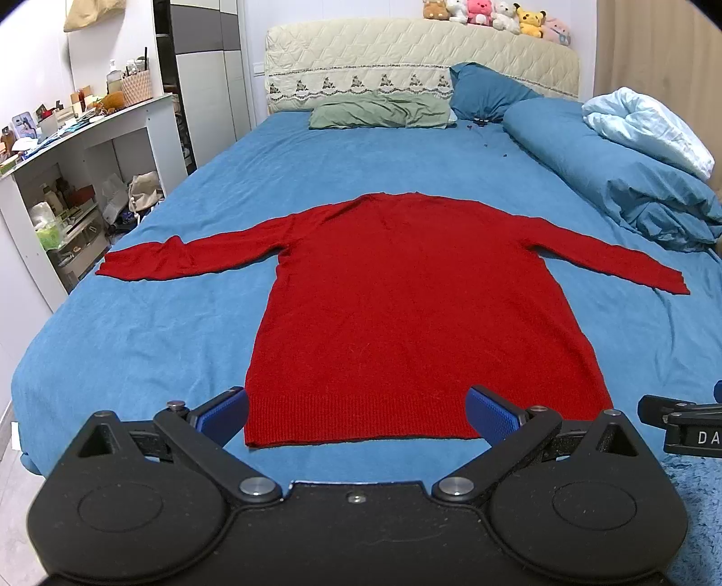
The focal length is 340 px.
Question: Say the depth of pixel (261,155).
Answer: Roughly 100.4 centimetres.

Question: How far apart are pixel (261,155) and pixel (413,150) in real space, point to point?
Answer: Around 50.9 centimetres, point to point.

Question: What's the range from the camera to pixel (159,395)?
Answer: Roughly 34.0 centimetres.

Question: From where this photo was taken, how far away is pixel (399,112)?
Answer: Close to 124.4 centimetres.

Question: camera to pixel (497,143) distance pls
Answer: Somewhere near 109.7 centimetres.

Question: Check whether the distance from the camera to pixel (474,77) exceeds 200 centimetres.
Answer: Nope.

